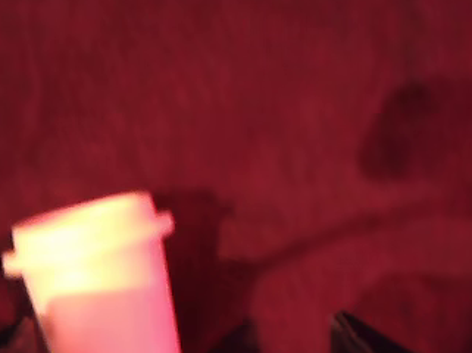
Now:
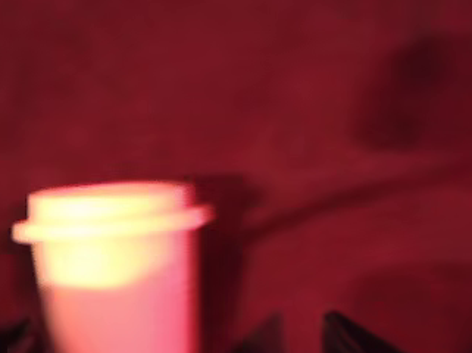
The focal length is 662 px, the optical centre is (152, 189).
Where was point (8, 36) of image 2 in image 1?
[38, 68]
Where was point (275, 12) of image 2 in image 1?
[280, 50]
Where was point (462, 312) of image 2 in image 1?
[451, 326]
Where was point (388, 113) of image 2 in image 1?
[383, 144]
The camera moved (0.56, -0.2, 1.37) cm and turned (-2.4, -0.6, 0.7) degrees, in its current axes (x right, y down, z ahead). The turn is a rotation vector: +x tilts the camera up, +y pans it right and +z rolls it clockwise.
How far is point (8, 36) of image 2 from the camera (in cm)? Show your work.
In image 1: (38, 68)
Lens distortion: small
With the camera's turn undone = (38, 68) rotated by (2.4, 0.6, -0.7) degrees = (43, 41)
Disparity in x = 43 - 8 = 35 px
Pixels from centre = 43 - 152 = -109 px
Depth = (focal length × move right - pixels from centre × move ahead) / disparity = (662 × 0.56 - (-109) × 1.37) / 35 = (370.72 - (-149.33)) / 35 = 520.05 / 35 = 14.9 cm
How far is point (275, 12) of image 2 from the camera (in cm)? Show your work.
In image 1: (280, 50)
Lens distortion: small
With the camera's turn undone = (280, 50) rotated by (2.4, 0.6, -0.7) degrees = (287, 19)
Disparity in x = 287 - 275 = 12 px
Pixels from centre = 287 - 152 = 135 px
Depth = (focal length × move right - pixels from centre × move ahead) / disparity = (662 × 0.56 - 135 × 1.37) / 12 = (370.72 - 184.95) / 12 = 185.77 / 12 = 15.5 cm
